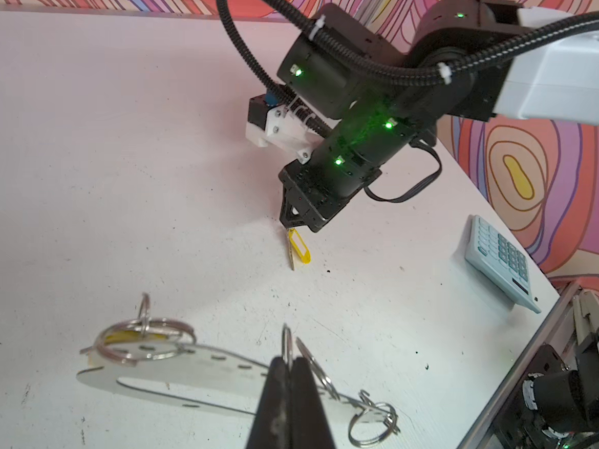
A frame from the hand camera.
Q1. Should you shift left or right to be lined up with the yellow tag at (296, 239)? Tell me briefly.
A1. Right, I think.

Q2. How far forward, along the gripper's axis, is the yellow tag at (296, 239) from the tips of the jaws? Tell me briefly.
A2. 31 centimeters.

